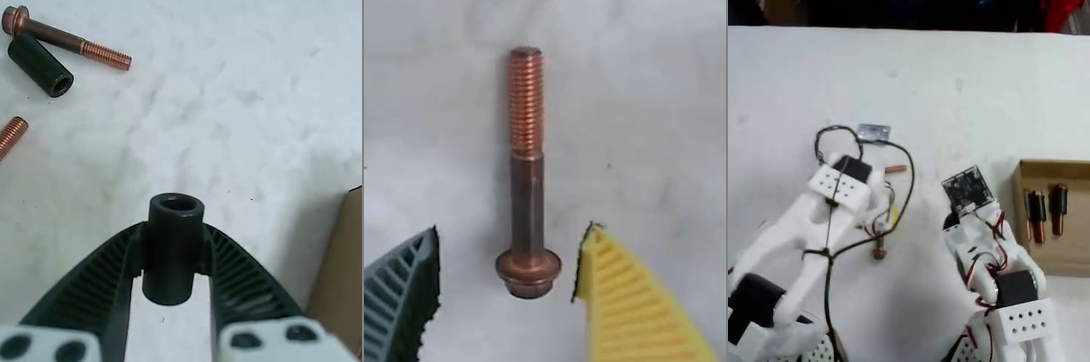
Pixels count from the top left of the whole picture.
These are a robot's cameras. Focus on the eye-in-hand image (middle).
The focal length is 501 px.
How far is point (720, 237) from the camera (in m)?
0.170
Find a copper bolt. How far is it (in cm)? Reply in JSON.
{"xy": [527, 175], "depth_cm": 15.0}
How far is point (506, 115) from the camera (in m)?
0.151
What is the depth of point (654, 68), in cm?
14.8
